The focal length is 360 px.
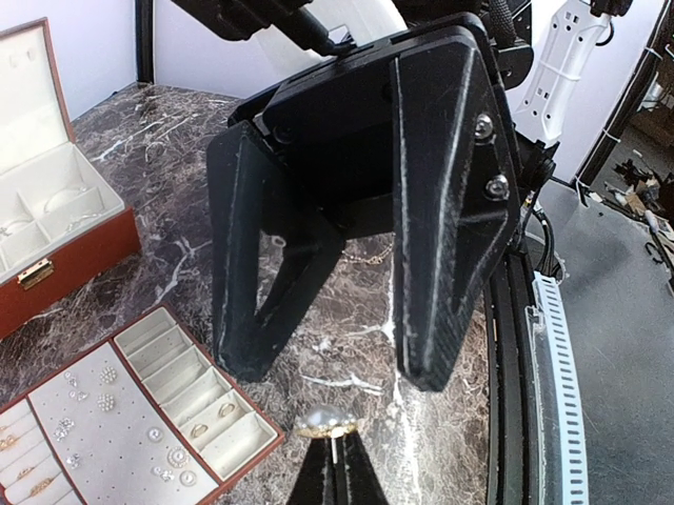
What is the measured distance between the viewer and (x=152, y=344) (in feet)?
0.87

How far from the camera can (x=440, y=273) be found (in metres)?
0.07

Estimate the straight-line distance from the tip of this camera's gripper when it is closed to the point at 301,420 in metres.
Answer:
0.20

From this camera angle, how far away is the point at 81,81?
522 mm

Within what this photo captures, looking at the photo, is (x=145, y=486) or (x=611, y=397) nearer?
(x=145, y=486)

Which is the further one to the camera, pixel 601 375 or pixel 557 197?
pixel 557 197

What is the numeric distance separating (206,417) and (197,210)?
251 millimetres

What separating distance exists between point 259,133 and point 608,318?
53.6cm

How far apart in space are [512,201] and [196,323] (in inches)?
11.29

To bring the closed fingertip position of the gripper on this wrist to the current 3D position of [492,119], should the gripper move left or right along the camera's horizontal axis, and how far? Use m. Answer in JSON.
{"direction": "right", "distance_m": 0.042}

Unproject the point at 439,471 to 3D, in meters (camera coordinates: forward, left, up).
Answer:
(0.252, -0.092, -0.181)

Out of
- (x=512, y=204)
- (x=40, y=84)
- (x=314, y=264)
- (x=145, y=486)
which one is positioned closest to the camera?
(x=512, y=204)

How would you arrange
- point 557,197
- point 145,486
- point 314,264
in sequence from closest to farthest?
point 314,264 → point 145,486 → point 557,197

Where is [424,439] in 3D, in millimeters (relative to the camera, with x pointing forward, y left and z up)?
(272, -82, -158)

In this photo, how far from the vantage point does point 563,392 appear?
0.32 metres

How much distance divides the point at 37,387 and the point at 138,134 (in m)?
0.43

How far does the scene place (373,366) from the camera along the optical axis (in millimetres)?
314

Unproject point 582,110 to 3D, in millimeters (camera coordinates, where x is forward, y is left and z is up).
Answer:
(566, -515, 289)

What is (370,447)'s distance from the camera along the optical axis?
261 millimetres

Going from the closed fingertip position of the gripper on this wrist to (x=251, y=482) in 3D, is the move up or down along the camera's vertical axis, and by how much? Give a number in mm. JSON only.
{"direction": "down", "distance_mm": 115}

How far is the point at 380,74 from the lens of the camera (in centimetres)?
9.4

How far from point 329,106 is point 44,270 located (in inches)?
11.91

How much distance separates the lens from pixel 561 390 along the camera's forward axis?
1.044 feet

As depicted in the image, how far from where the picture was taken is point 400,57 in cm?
8.7

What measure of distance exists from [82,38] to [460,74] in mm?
721

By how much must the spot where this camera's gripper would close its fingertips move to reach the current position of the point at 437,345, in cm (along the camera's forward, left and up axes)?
(-2.9, -1.8, 3.7)

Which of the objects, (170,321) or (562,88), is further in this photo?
(562,88)
